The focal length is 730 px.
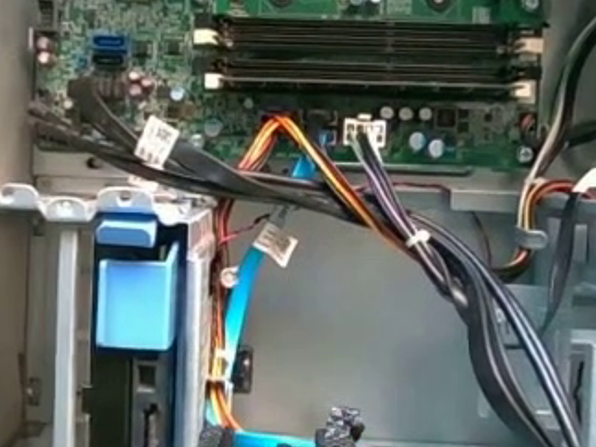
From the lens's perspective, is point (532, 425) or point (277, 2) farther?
point (277, 2)

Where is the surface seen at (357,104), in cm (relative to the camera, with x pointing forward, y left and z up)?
(34.6, -2.7, 5.6)

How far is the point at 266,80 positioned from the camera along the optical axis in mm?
320

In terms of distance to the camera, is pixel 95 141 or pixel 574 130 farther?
pixel 574 130

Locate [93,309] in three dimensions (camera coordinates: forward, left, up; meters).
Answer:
(0.217, 0.062, -0.026)

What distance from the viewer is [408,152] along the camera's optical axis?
0.35 metres

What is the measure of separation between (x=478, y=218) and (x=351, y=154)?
0.244ft

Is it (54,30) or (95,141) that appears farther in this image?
(54,30)

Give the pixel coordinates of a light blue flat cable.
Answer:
(240, 303)

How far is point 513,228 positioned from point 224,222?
15.0cm

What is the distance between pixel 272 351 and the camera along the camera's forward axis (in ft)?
1.24

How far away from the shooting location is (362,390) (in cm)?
38.2

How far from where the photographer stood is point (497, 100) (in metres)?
0.35

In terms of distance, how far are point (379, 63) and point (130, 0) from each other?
124mm

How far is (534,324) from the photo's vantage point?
312 mm

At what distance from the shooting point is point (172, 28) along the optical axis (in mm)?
345

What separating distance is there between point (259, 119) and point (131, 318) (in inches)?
6.07

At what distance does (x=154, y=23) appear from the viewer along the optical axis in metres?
0.34
